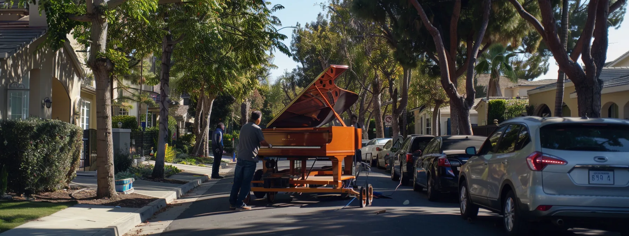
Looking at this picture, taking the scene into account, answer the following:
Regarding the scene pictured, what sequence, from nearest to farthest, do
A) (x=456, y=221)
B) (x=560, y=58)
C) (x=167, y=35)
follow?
(x=456, y=221) < (x=560, y=58) < (x=167, y=35)

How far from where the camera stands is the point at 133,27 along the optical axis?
15703 millimetres

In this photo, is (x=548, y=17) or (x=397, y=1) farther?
(x=397, y=1)

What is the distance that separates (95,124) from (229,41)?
9.98 m

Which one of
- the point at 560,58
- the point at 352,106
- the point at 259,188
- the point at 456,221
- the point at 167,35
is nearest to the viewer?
the point at 456,221

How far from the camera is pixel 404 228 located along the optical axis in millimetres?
8039

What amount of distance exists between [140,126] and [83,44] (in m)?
13.7

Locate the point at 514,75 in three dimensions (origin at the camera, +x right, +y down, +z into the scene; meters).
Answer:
(13.75, -2.93, 35.84)

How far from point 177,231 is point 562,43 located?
38.4ft

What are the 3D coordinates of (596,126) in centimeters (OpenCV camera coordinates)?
(363, 12, 671)

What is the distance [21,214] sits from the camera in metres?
8.23

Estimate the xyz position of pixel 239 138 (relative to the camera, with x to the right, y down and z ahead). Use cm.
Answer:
(-146, 41, 1021)

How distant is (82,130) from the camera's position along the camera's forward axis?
11656 millimetres

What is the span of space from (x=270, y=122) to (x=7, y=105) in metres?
7.39

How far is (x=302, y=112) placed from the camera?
1205 cm

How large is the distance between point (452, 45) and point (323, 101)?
925 centimetres

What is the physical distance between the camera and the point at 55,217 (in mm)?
8445

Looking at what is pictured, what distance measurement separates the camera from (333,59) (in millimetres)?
38969

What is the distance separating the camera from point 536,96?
26.0 meters

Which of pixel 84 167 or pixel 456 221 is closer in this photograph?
pixel 456 221

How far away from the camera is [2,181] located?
9.34 m

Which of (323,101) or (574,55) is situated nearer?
(323,101)

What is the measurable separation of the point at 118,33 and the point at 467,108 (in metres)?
11.7
